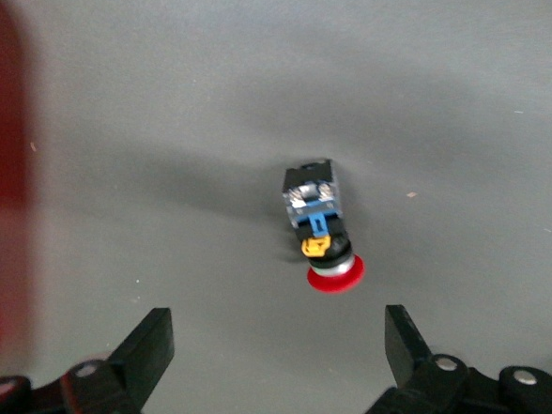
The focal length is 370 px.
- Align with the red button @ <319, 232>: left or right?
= right
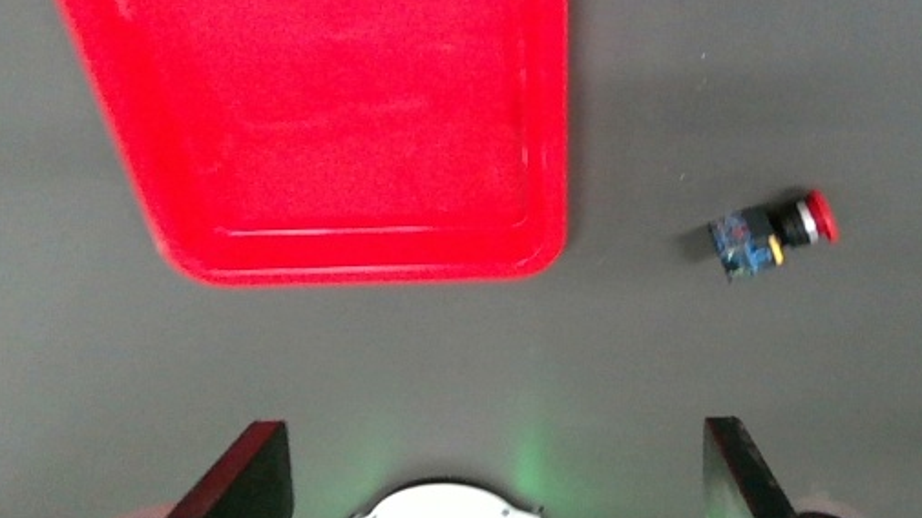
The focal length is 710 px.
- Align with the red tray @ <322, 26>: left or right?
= left
